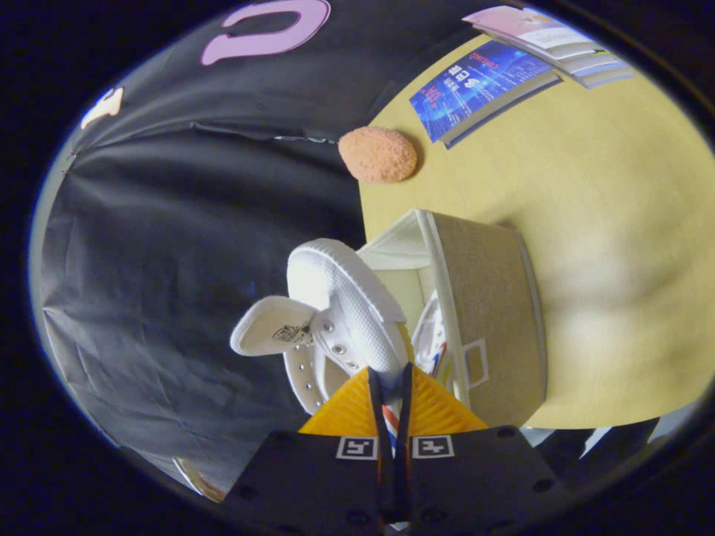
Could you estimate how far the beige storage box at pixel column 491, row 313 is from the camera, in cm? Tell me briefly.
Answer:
Estimated at 18.9 centimetres.
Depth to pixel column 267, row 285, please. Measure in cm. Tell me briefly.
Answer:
62.7 centimetres.
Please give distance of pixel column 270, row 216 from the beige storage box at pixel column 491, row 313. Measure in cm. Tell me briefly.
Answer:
Looks like 61.8 centimetres.
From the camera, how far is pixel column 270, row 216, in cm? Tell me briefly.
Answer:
I'd say 64.2 centimetres.
